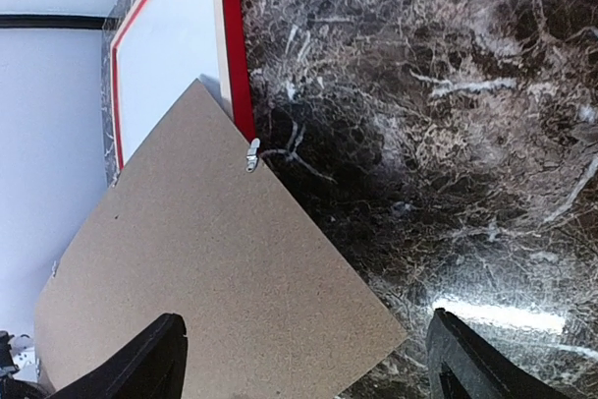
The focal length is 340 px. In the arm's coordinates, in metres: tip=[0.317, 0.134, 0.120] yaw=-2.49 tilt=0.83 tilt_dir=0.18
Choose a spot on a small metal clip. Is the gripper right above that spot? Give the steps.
Small metal clip: pixel (251, 153)
Spot straight below the gripper: (447, 240)
Offset right in the image ≈ -0.118 m
Offset up in the image ≈ 0.046 m
Image right, in the arm's axes = (cos(yaw), sin(yaw)) = (cos(-2.49), sin(-2.49)) = (-0.795, -0.606)
Image up, in the arm's axes = (-sin(yaw), cos(yaw)) = (0.606, -0.795)
Move = offset right × image right + offset up × image up = -0.118 × (-0.795, -0.606) + 0.046 × (0.606, -0.795) = (0.122, 0.035) m
Goal = tip + move = (0.317, 0.134) + (0.122, 0.035) = (0.439, 0.169) m
Length of the move = √(0.122² + 0.035²) = 0.127 m
Lined up (within 0.02 m)? 0.127 ≥ 0.02, so no
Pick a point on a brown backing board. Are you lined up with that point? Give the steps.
Brown backing board: pixel (201, 239)
Spot straight below the gripper: (447, 240)
Offset right in the image ≈ -0.134 m
Offset up in the image ≈ -0.010 m
Image right, in the arm's axes = (cos(yaw), sin(yaw)) = (cos(-2.49), sin(-2.49)) = (-0.795, -0.606)
Image up, in the arm's axes = (-sin(yaw), cos(yaw)) = (0.606, -0.795)
Move = offset right × image right + offset up × image up = -0.134 × (-0.795, -0.606) + (-0.010) × (0.606, -0.795) = (0.100, 0.089) m
Goal = tip + move = (0.317, 0.134) + (0.100, 0.089) = (0.417, 0.223) m
Length of the move = √(0.100² + 0.089²) = 0.134 m
Lined up (within 0.02 m)? 0.134 ≥ 0.02, so no
